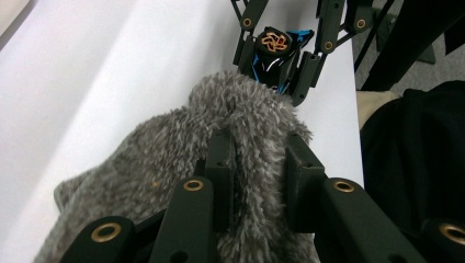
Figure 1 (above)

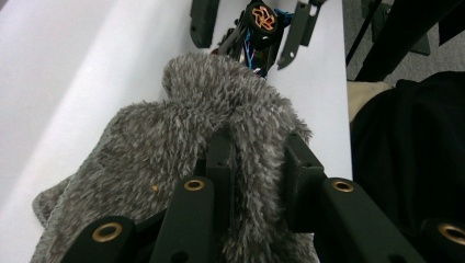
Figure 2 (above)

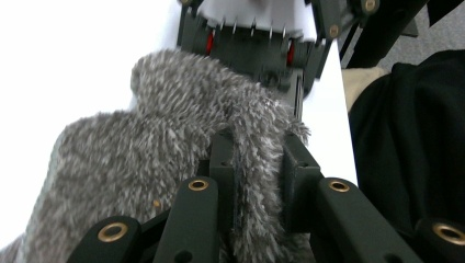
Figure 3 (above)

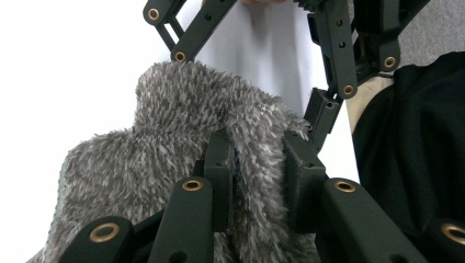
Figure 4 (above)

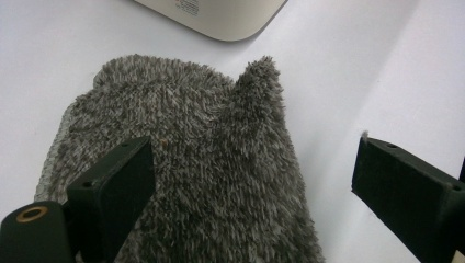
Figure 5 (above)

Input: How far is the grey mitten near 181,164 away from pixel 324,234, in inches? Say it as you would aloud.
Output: four inches
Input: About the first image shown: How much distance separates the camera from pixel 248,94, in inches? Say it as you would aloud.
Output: four inches
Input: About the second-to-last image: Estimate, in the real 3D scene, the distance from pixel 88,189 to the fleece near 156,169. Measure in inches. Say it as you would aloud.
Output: one inch
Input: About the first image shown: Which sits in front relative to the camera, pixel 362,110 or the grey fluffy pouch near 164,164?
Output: the grey fluffy pouch near 164,164
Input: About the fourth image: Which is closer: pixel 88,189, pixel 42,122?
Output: pixel 88,189
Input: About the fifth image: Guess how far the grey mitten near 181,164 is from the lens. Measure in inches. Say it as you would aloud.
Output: five inches
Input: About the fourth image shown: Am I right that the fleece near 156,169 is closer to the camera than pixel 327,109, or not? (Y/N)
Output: Y
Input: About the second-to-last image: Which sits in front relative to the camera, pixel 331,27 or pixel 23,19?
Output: pixel 331,27
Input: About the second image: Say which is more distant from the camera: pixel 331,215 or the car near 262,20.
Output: the car near 262,20
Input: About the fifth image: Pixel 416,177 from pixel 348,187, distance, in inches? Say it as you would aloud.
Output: three inches
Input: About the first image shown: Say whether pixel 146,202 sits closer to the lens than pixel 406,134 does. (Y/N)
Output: Y
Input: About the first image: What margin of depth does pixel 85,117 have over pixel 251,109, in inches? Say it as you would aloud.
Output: four inches
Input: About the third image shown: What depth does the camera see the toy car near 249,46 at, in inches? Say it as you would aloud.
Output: six inches
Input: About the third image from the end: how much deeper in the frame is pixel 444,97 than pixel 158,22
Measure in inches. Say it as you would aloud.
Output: two inches
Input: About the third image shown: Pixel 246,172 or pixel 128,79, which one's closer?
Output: pixel 246,172
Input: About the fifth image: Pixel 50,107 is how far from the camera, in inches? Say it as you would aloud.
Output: seven inches
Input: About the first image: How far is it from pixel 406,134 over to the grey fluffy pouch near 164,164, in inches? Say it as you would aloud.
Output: twelve inches
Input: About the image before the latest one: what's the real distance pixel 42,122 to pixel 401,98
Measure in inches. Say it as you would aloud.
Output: thirteen inches
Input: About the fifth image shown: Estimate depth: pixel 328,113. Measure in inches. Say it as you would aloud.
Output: seven inches
